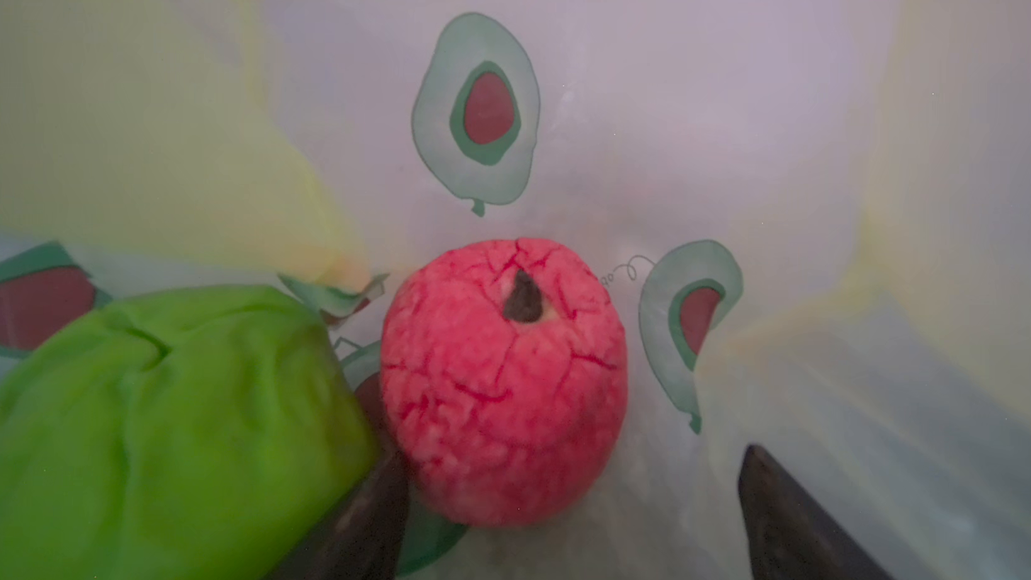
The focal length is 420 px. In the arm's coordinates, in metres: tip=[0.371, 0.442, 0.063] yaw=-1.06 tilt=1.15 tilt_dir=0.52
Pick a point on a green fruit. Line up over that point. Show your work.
Green fruit: pixel (158, 437)
Where the gripper would land: (565, 471)
Error right in the image ≈ -0.069 m
Error up in the image ≈ 0.000 m
Image right, in the arm's axes = (cos(yaw), sin(yaw)) = (cos(-1.06), sin(-1.06)) = (0.489, -0.872)
Image up, in the arm's axes = (-sin(yaw), cos(yaw)) = (0.872, 0.489)
Move = error right · image right + error up · image up = -0.069 · (0.489, -0.872) + 0.000 · (0.872, 0.489) = (-0.034, 0.060) m
New position = tip + move = (0.371, 0.442) + (-0.034, 0.060) = (0.337, 0.502) m
Length of the move = √((-0.034)² + 0.060²) = 0.069 m
Already lined up (within 0.02 m)? 0.069 ≥ 0.02, so no
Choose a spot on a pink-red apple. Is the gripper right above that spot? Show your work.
Pink-red apple: pixel (505, 379)
Where the gripper would land: (565, 471)
Error right in the image ≈ -0.013 m
Error up in the image ≈ 0.014 m
Image right, in the arm's axes = (cos(yaw), sin(yaw)) = (cos(-1.06), sin(-1.06)) = (0.489, -0.872)
Image up, in the arm's axes = (-sin(yaw), cos(yaw)) = (0.872, 0.489)
Move = error right · image right + error up · image up = -0.013 · (0.489, -0.872) + 0.014 · (0.872, 0.489) = (0.006, 0.018) m
New position = tip + move = (0.371, 0.442) + (0.006, 0.018) = (0.377, 0.460) m
Length of the move = √(0.006² + 0.018²) = 0.019 m
Lined up (within 0.02 m)? 0.019 < 0.02, so yes
